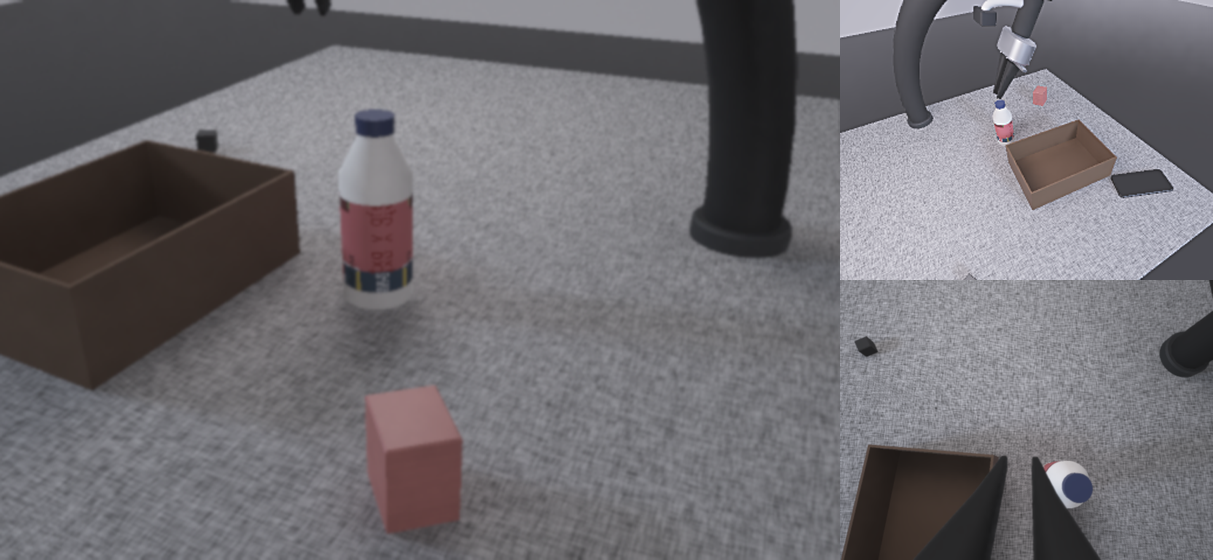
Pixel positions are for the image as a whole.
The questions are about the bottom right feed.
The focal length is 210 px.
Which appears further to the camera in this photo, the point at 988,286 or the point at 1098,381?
the point at 988,286

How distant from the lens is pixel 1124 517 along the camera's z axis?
35.9cm

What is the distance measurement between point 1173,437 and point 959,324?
46.1 cm

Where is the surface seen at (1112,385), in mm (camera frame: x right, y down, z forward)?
(166, -67, 408)

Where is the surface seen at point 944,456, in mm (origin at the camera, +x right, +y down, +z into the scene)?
(-141, 63, 364)

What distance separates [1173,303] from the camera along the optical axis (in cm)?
45.3

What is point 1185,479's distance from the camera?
377 mm

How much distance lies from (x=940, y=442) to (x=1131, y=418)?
1.149 feet

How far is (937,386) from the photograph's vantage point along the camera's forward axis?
15.45 inches

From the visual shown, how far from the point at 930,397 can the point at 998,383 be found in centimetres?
12.7

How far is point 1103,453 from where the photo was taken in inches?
14.96

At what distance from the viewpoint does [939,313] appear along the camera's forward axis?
424mm

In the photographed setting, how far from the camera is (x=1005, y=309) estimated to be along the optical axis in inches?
17.02

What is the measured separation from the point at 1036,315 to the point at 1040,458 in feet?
0.94

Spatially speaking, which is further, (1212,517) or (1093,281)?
(1093,281)

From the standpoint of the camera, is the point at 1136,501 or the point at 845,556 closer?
the point at 845,556

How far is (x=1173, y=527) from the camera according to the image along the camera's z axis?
360 millimetres
